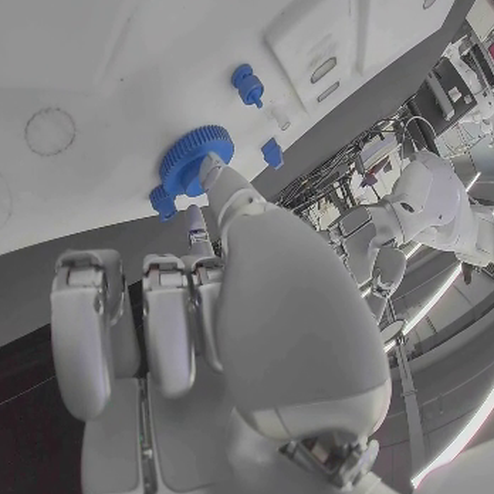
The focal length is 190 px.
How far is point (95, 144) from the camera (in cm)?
7.4
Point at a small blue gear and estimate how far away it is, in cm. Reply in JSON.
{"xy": [180, 166], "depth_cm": 12.2}
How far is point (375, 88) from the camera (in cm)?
22.7
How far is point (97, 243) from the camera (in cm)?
15.5
